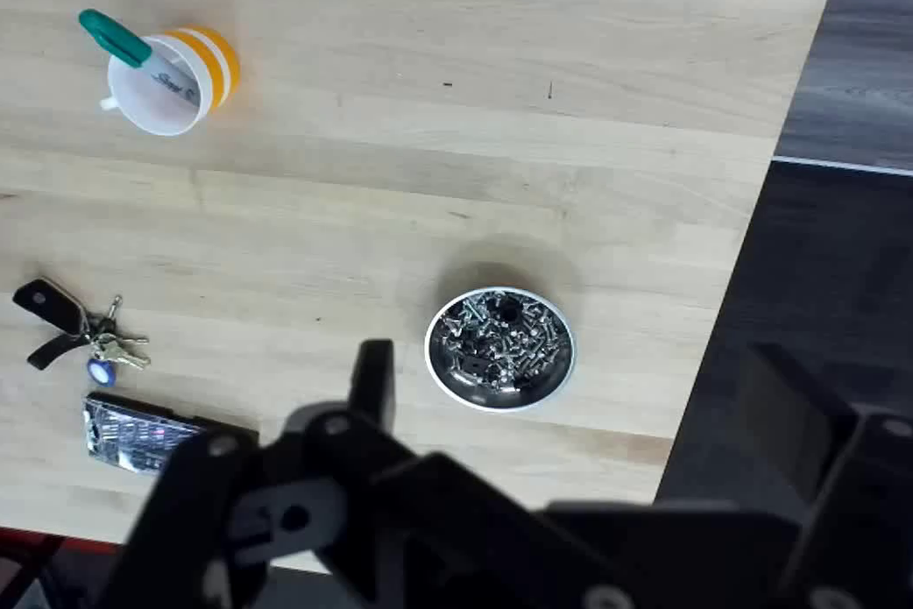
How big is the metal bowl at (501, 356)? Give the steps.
True size ~ 14.8 cm
Opposite edges: (424, 349), (576, 349)
Size in the image = 576 - 424 = 152 px
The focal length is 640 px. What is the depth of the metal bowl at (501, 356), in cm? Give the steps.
Depth = focal length * true size / size in the image = 640 * 14.8 / 152 = 62.3 cm
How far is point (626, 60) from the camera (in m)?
0.52
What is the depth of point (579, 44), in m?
0.52
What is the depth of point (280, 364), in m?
0.71
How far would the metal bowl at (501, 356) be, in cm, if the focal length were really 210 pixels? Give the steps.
Depth = focal length * true size / size in the image = 210 * 14.8 / 152 = 20.4 cm
